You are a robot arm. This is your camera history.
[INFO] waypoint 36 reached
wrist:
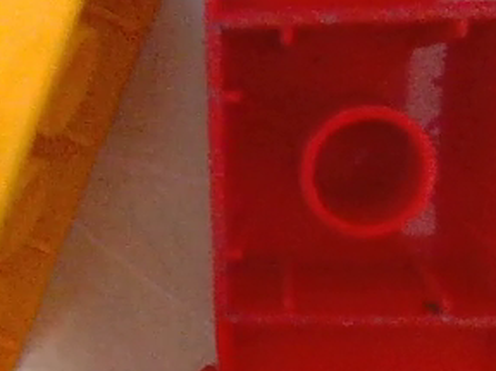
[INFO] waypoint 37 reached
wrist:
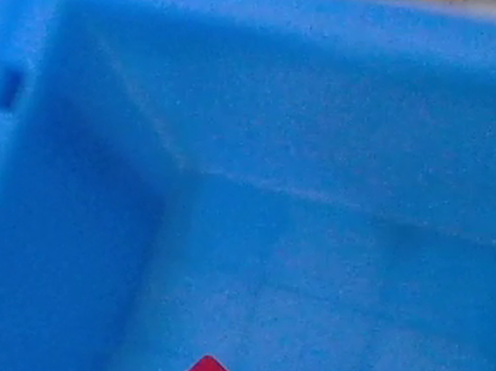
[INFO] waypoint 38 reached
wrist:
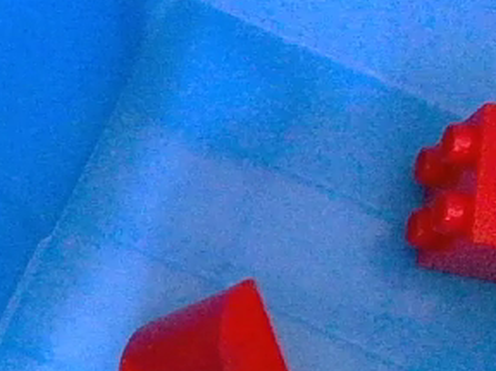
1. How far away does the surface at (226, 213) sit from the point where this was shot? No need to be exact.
The surface at (226, 213) appears at a camera distance of 17 centimetres.
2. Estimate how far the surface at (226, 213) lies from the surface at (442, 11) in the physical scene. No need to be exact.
The surface at (442, 11) and the surface at (226, 213) sit about 7 centimetres from each other.
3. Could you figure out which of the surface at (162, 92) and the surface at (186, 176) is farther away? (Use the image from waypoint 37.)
Of the two, the surface at (162, 92) and the surface at (186, 176), the farther is the surface at (186, 176).
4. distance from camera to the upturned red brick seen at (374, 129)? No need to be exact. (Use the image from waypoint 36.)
From where the picture was taken, the upturned red brick seen at (374, 129) is about 7 centimetres away.
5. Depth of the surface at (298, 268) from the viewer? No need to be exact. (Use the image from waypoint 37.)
The range from the camera to the surface at (298, 268) is 24 centimetres.
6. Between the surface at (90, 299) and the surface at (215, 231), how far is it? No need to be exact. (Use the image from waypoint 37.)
The distance from the surface at (215, 231) to the surface at (90, 299) is 6 centimetres.
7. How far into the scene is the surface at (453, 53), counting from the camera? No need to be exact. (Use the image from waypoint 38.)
As far as I can tell, the surface at (453, 53) is 16 centimetres from the camera.
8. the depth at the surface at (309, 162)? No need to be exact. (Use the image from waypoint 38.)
The surface at (309, 162) lies at roughly 17 centimetres from the camera.
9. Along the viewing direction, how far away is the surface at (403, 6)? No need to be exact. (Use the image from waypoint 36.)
Along the camera's viewing axis, the surface at (403, 6) is 7 centimetres out.
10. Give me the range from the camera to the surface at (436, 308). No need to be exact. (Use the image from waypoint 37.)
The camera's distance to the surface at (436, 308) comes out to 23 centimetres.
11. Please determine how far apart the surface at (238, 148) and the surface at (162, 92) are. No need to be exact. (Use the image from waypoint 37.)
The segment joining the surface at (238, 148) and the surface at (162, 92) has a length of 4 centimetres.
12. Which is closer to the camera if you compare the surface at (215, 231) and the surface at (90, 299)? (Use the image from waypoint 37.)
Between the surface at (215, 231) and the surface at (90, 299), the one closer to the camera is the surface at (90, 299).
